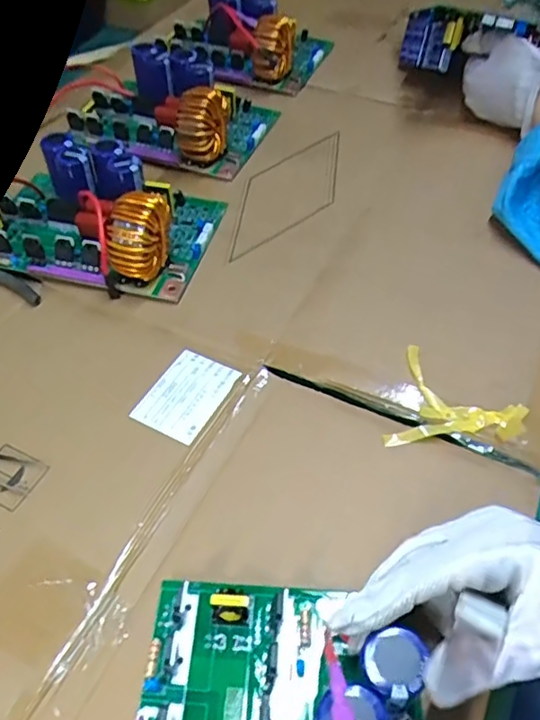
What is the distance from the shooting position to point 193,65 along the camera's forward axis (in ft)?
2.032

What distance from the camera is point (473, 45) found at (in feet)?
1.927

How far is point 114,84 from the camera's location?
634 mm

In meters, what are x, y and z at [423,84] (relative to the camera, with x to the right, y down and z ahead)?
(0.168, -0.301, 0.650)

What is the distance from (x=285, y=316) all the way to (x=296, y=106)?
0.297 metres

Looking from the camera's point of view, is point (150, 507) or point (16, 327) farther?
point (16, 327)

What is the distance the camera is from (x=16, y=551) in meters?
0.349

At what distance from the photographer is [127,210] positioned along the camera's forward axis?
1.455 ft

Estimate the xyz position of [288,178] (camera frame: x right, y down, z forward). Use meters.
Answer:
(0.018, -0.174, 0.567)

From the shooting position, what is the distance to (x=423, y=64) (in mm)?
638

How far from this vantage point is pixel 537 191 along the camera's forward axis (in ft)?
1.630

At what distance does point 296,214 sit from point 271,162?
0.227ft

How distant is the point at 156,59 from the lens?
0.617 meters

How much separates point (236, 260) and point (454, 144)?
275 millimetres

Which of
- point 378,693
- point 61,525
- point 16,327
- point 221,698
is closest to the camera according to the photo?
point 378,693

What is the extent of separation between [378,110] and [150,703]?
596 mm

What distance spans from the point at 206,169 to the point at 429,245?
227 mm

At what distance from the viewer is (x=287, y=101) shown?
658 millimetres

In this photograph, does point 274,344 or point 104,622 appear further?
point 274,344

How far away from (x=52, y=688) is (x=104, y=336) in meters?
0.241

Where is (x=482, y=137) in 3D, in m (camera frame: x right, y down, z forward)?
(0.218, -0.228, 0.608)

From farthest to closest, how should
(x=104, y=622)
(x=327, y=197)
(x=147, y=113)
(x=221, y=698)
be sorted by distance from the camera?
(x=147, y=113), (x=327, y=197), (x=104, y=622), (x=221, y=698)

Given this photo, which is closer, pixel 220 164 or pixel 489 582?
pixel 489 582
